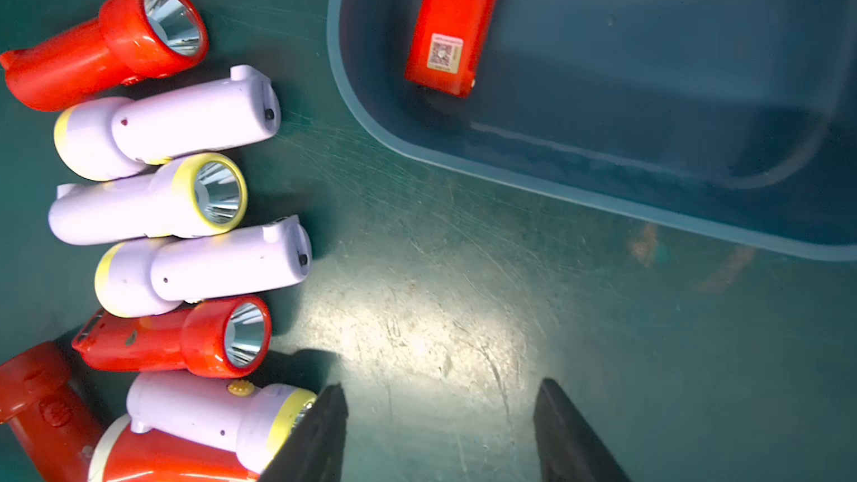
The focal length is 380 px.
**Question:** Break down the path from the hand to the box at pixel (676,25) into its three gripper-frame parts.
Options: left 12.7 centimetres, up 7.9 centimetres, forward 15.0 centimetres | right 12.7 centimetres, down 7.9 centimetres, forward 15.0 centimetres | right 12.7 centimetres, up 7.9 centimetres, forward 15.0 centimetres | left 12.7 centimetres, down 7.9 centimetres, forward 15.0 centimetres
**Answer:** right 12.7 centimetres, up 7.9 centimetres, forward 15.0 centimetres

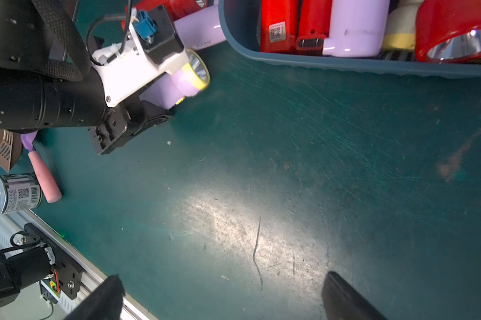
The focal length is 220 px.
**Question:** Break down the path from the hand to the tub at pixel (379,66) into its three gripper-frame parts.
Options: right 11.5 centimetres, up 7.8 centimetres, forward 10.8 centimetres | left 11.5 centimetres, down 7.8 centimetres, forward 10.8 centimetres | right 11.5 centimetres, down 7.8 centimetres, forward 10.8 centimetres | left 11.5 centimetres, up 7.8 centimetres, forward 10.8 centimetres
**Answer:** right 11.5 centimetres, up 7.8 centimetres, forward 10.8 centimetres

